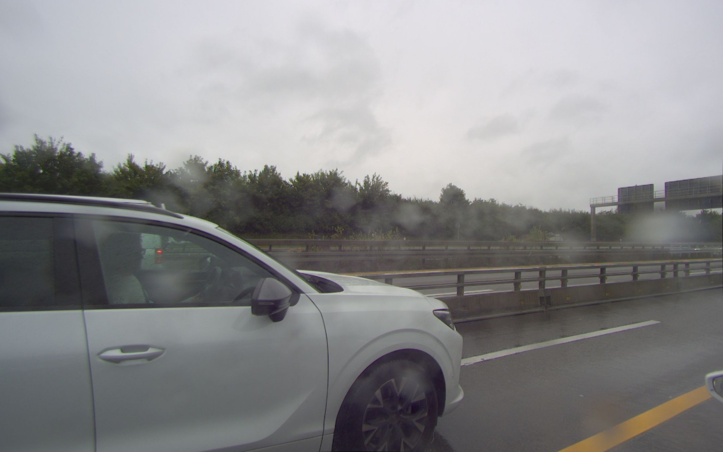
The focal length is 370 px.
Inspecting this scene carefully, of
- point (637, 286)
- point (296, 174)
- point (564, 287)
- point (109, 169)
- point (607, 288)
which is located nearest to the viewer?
point (564, 287)

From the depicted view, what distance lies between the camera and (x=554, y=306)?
7.75 meters

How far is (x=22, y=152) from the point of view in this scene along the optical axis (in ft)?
95.7

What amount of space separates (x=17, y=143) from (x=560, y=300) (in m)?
38.3

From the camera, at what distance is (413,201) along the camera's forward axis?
159ft

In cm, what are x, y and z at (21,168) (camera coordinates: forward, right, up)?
(2820, -2610, 441)

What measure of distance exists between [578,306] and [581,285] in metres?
0.62

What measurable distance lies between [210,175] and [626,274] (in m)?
34.5

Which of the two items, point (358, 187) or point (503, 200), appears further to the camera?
point (503, 200)

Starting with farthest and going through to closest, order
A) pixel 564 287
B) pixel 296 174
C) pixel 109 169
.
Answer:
pixel 296 174 > pixel 109 169 > pixel 564 287

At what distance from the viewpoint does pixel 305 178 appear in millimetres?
40708

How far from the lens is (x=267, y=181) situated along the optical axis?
124ft

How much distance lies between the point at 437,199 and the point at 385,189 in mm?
9671

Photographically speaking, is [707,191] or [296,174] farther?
[707,191]

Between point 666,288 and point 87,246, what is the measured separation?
12.7m

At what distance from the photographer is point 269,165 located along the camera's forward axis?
39.5 m

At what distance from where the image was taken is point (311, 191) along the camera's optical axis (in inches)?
1603

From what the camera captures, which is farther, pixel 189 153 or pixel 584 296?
pixel 189 153

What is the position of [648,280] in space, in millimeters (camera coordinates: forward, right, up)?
(9960, 7625, -1327)

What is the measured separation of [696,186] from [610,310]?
6017cm

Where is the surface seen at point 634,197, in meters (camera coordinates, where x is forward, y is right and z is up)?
(57.88, 42.13, 4.62)

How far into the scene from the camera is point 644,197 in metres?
56.4

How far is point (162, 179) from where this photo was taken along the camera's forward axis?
33.8m
